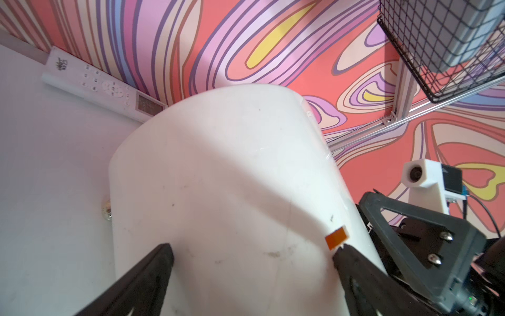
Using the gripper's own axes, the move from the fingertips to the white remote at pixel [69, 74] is 23.0 cm left, 7.3 cm up and 17.6 cm forward.
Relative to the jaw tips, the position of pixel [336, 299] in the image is lower.
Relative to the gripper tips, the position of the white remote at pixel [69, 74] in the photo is higher.
